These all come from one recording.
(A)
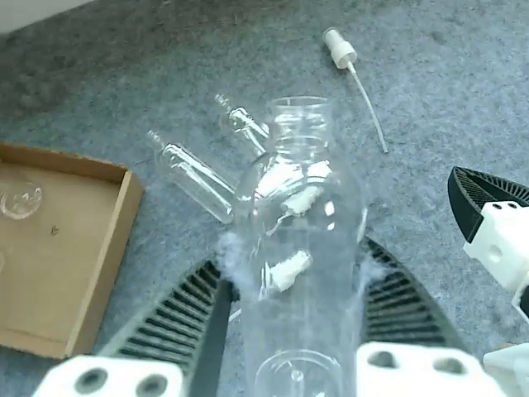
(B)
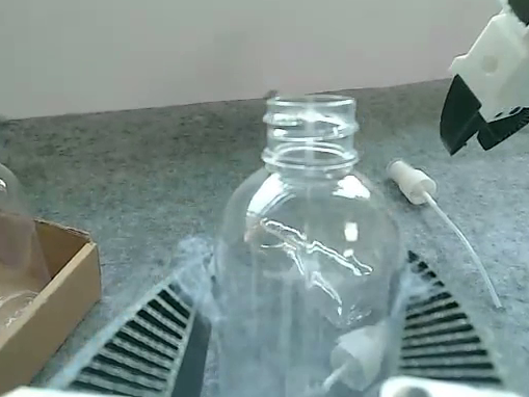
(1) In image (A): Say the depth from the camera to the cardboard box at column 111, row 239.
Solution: 31.2 cm
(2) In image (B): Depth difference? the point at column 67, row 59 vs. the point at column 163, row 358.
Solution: 30.1 cm
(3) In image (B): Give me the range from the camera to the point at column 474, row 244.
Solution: 33.4 cm
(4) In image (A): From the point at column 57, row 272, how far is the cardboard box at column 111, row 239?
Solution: 7.0 cm
